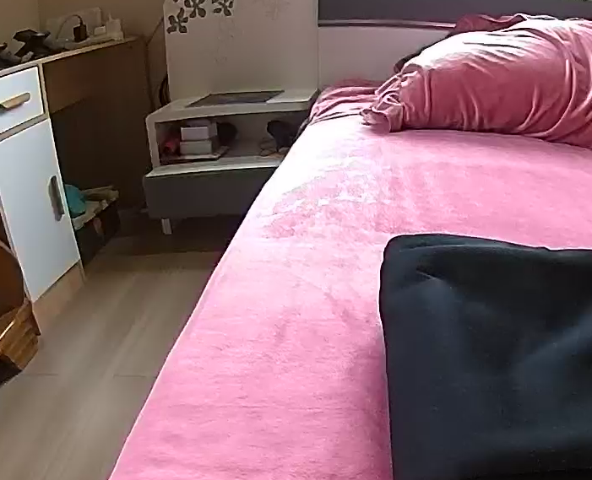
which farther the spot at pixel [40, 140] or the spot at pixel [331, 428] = the spot at pixel [40, 140]
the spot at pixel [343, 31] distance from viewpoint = 181.7 cm
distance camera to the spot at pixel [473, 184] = 75.8 cm
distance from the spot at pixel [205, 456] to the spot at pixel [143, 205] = 192.3 cm
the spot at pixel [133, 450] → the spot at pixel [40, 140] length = 141.6 cm
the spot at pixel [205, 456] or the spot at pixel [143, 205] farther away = the spot at pixel [143, 205]
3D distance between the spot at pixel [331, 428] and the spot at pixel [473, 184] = 53.6 cm
